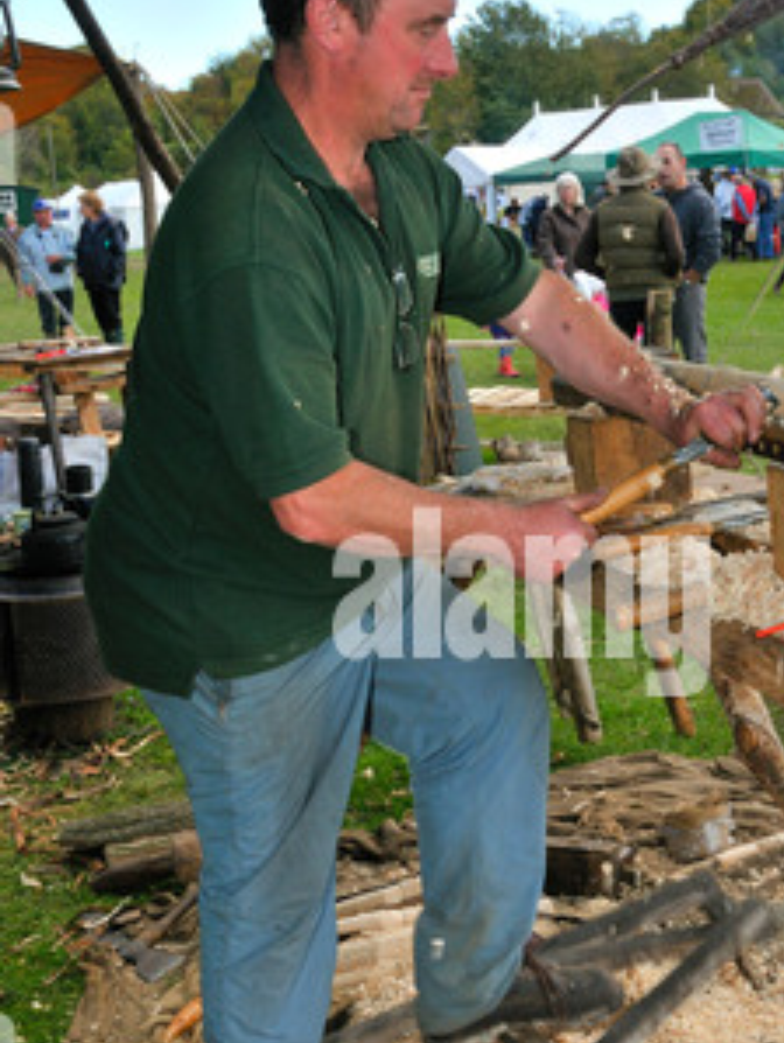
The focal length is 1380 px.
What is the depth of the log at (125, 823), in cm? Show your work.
Edge pixels: (57, 843), (191, 812)
Actual span: about 40.1 cm
Span in the image = sqrt((191 - 57)^2 + (843 - 812)^2) = 138 px
Distance = focal length * actual span / span in the image = 1380 * 40.1 / 138 = 401.0 cm
